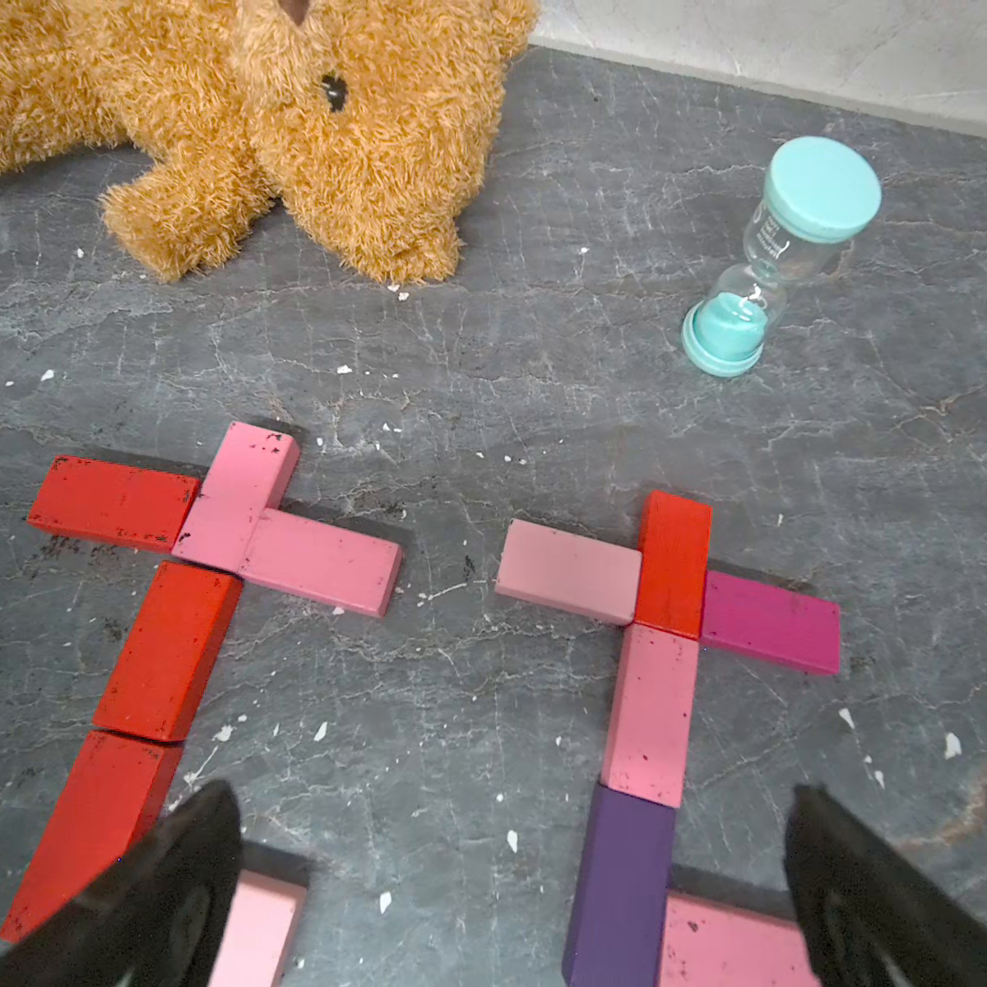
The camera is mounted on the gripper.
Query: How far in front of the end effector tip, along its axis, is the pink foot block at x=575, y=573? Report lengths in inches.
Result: Around 5.4in
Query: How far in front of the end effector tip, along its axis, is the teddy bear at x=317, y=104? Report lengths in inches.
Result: Around 8.4in
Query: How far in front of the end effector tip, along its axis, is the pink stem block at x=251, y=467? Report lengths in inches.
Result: Around 6.2in
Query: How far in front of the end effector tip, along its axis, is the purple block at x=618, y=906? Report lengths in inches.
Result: Around 2.1in
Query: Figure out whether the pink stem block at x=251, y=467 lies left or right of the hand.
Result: Left
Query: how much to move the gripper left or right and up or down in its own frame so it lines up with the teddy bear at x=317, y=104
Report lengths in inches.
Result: Left 3.5in, up 4.8in
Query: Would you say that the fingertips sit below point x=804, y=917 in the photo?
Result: No
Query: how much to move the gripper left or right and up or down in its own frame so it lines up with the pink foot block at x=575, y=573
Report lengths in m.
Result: Right 0.021m, down 0.047m
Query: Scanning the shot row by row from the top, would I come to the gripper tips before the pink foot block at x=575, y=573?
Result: No
